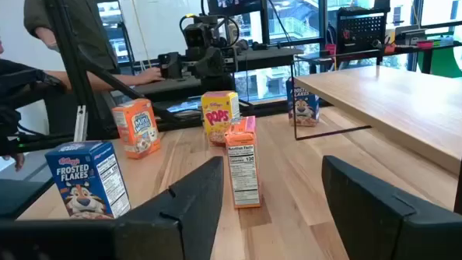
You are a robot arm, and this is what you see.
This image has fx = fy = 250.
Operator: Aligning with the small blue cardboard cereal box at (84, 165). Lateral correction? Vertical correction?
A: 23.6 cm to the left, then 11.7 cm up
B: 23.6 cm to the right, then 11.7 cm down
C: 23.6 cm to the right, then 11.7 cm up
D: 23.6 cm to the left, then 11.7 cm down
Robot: D
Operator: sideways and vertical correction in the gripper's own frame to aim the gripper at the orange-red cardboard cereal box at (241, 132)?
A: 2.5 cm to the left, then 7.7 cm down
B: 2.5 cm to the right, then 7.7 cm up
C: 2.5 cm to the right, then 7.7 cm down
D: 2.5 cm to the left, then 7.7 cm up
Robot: A
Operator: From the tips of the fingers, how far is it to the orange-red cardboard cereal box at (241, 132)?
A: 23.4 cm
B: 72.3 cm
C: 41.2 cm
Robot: A
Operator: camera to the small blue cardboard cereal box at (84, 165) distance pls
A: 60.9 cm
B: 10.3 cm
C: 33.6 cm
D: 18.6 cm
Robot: C
